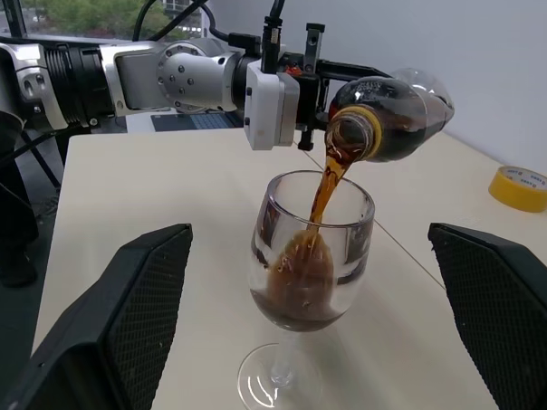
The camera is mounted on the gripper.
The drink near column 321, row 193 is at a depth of 20.3 centimetres.
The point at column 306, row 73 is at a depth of 25.3 centimetres.
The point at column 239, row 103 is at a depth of 28.7 centimetres.
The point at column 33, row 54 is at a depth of 26.2 centimetres.
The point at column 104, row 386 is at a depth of 6.0 centimetres.
